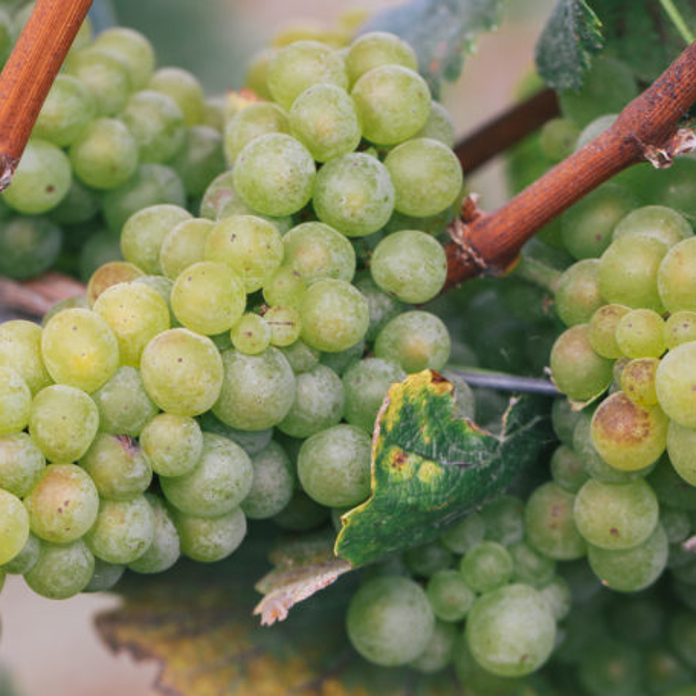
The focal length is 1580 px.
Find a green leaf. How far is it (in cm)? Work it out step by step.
Location: (434, 466)
Opposite edges: (335, 547), (536, 397)
Apparent span = sqrt((536 - 335)^2 + (547 - 397)^2) = 251 px
True span ≈ 4.2 cm
Distance = focal length * true span / apparent span = 1580 * 4.2 / 251 = 26.4 cm
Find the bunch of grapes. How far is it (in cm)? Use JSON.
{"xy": [186, 359], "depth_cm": 24.3}
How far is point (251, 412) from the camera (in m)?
0.250
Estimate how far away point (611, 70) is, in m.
0.299
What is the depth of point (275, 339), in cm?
25.4
